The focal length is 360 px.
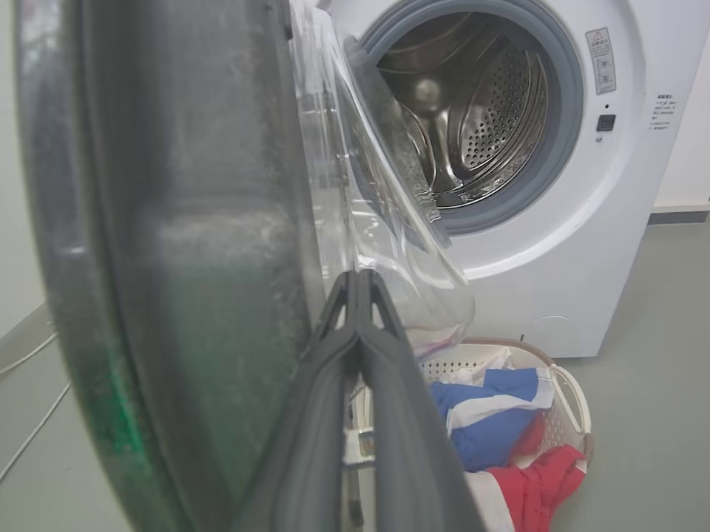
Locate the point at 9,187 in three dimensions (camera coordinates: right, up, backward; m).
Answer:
(-0.831, 0.190, -0.874)

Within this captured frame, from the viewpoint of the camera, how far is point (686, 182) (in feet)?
3.494

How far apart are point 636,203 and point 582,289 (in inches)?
6.58

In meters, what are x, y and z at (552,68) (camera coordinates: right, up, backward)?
(0.261, 0.262, -0.452)

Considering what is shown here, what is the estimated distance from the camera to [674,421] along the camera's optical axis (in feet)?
1.956

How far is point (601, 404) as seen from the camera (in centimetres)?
64.4

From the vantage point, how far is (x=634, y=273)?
94.0cm

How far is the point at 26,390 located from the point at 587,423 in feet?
3.633

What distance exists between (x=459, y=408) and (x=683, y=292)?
2.540 feet

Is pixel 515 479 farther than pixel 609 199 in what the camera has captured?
No

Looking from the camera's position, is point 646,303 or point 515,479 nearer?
point 515,479

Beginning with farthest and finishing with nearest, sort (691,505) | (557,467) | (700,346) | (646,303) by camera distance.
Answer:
(646,303) → (700,346) → (691,505) → (557,467)

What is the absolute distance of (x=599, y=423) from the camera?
61.5cm

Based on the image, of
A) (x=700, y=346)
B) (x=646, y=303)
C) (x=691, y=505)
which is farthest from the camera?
(x=646, y=303)

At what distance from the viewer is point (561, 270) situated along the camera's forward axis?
589mm

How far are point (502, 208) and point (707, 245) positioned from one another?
0.960 metres

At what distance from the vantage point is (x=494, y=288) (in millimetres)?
619

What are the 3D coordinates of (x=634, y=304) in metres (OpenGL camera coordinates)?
(0.688, -0.097, -0.847)

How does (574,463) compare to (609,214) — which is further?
(609,214)

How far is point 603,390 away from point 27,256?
1348mm

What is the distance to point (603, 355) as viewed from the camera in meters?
0.736

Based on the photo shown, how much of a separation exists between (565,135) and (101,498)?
3.025 feet

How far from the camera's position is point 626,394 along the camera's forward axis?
65.5cm
